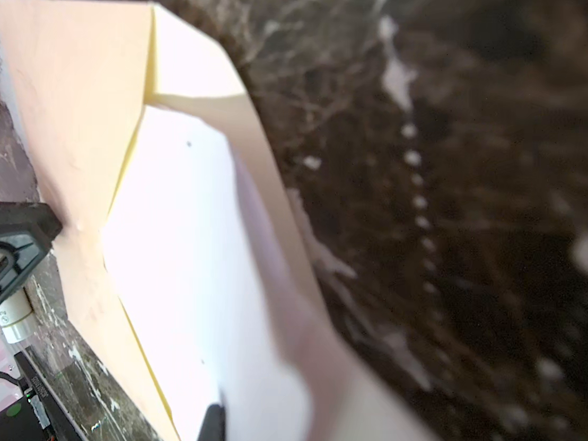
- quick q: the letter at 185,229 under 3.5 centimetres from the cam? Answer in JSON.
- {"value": false}
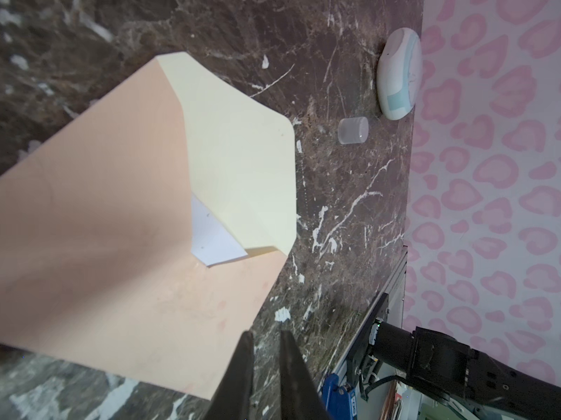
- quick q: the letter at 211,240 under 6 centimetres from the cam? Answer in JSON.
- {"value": false}
